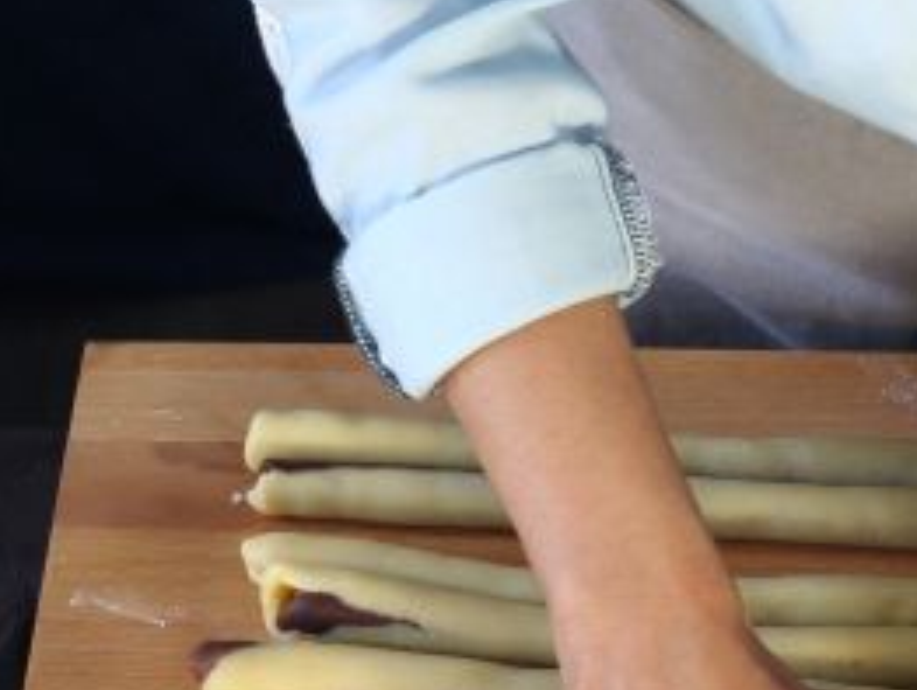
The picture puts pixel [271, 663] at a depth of 1.27m.
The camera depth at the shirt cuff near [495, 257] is 1.19m.
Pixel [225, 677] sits 1.27m from the camera.
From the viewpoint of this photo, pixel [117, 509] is 1.35m away.
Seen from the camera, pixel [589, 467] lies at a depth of 1.20m.
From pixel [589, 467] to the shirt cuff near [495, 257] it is 0.07m.
